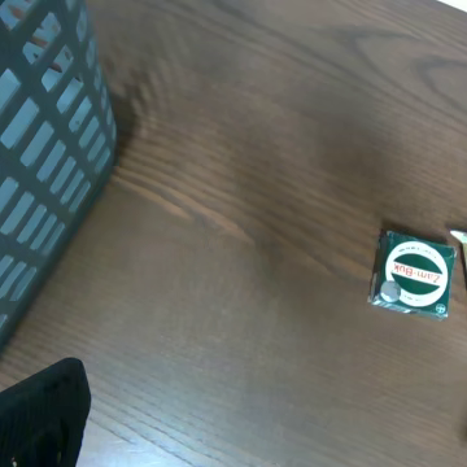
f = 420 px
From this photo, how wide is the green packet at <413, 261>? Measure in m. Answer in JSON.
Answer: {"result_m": 0.066}
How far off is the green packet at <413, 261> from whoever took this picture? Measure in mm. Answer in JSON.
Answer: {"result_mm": 359}
